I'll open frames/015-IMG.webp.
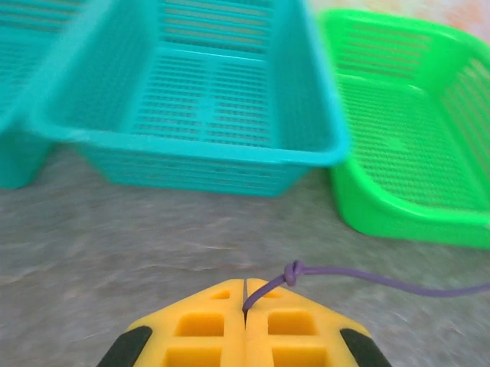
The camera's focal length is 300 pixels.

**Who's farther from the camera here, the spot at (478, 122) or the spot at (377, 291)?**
My answer is the spot at (478, 122).

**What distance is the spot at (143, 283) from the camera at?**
263 millimetres, roughly.

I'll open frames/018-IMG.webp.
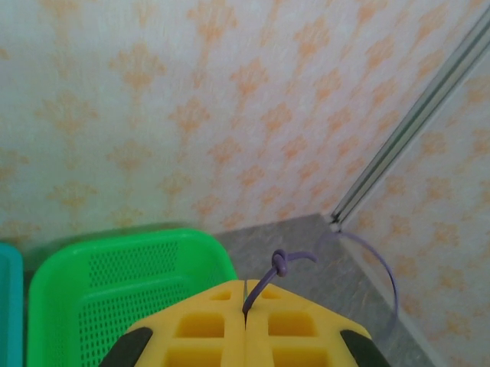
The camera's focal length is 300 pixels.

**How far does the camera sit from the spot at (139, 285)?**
That's 494 millimetres.

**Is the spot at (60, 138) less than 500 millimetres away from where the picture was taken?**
Yes.

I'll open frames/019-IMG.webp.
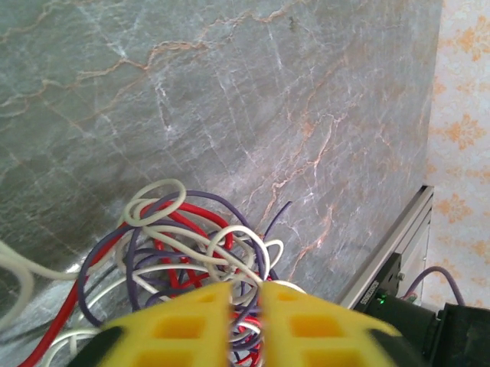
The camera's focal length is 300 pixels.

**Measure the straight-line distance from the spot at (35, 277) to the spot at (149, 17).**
Looks like 94 millimetres.

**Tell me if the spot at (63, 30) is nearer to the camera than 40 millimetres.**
No.

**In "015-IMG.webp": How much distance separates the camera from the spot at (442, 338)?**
267 millimetres or so.

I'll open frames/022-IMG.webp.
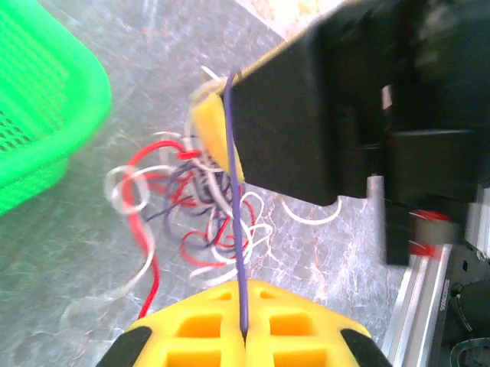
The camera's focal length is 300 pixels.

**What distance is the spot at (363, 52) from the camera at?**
I'd say 82 millimetres.

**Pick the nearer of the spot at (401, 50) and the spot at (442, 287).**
Pretty sure it's the spot at (401, 50).

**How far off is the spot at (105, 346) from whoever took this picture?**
Its depth is about 213 millimetres.

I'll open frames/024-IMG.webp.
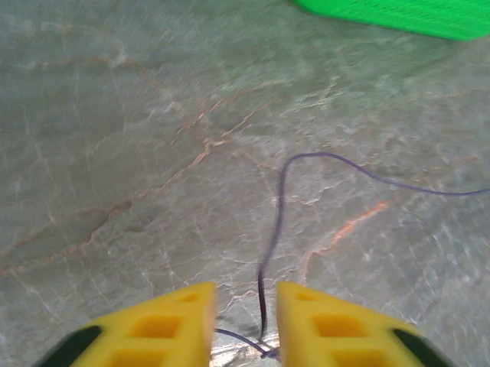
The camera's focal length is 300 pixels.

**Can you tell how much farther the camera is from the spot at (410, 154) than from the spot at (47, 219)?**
Estimated 85 millimetres.

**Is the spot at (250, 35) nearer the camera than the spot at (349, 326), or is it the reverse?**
It looks like the spot at (349, 326) is nearer.

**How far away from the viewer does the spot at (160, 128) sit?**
168 millimetres.

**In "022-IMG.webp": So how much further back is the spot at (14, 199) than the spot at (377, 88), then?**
127 millimetres.

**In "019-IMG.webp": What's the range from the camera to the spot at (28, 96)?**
Estimated at 83 millimetres.

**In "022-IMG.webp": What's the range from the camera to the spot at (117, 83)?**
Around 335 millimetres.

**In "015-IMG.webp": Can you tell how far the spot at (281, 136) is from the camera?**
It's about 385 millimetres away.

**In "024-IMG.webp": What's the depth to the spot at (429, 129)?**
240 millimetres.

